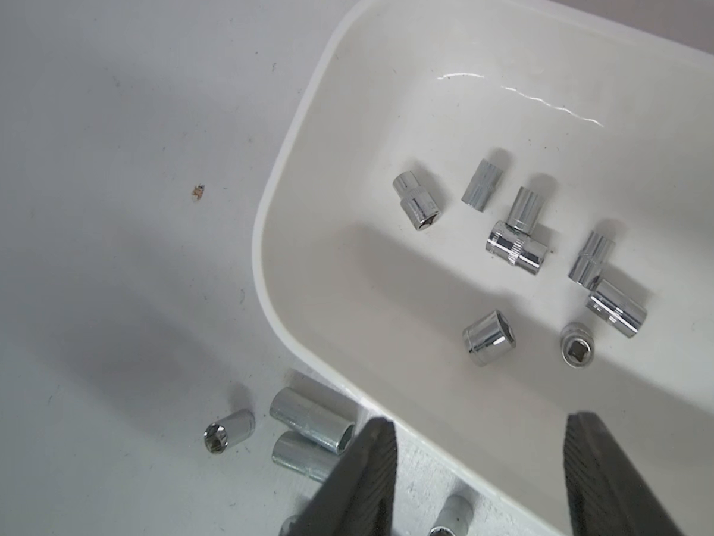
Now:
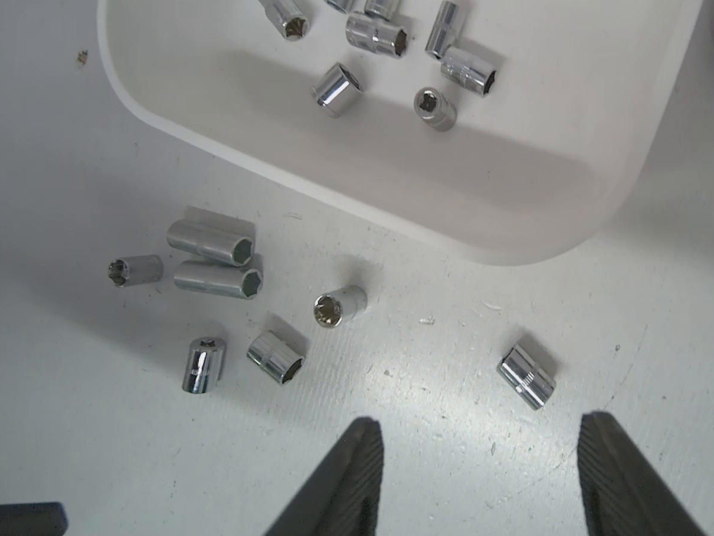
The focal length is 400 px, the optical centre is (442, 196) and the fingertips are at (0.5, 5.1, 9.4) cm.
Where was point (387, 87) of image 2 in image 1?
[520, 300]
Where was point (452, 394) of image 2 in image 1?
out of view
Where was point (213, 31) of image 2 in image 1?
[342, 206]
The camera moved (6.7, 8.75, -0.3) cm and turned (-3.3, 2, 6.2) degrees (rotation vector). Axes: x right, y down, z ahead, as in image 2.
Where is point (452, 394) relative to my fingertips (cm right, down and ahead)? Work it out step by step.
In image 1: out of view, so can't triangulate
Estimated depth: about 20.6 cm
Right of the camera: about 0.5 cm
Down from the camera: about 9.5 cm
Offset = (right, down, depth) - fingertips = (0.5, 9.5, 20.6) - (0.5, 5.1, 9.4) = (0.0, 4.4, 11.2) cm
Would closing now pinch that exact spot? no
